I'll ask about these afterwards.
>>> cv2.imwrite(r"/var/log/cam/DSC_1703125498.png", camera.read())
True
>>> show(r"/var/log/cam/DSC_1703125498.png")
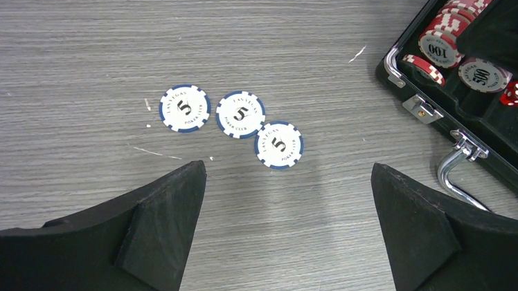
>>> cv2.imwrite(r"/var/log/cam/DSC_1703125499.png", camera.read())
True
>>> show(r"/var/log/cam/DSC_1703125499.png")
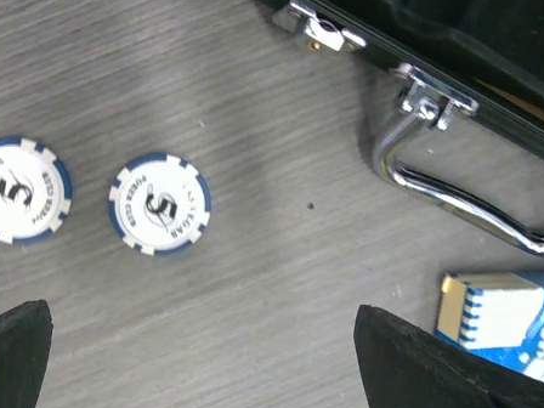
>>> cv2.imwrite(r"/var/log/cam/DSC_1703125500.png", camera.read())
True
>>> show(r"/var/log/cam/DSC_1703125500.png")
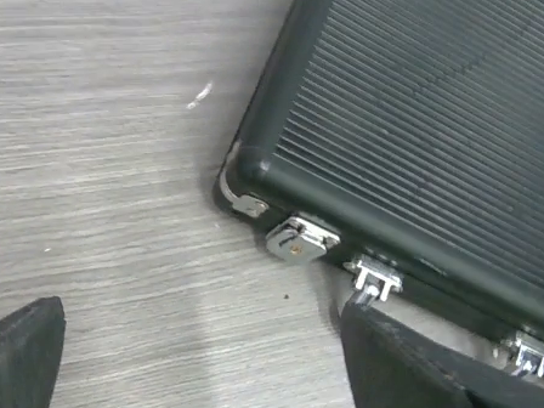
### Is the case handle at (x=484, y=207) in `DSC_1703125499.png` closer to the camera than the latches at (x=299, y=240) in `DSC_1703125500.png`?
Yes.

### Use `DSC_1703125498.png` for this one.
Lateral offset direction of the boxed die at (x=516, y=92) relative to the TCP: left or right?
Right.

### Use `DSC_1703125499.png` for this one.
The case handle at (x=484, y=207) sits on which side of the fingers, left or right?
Right.

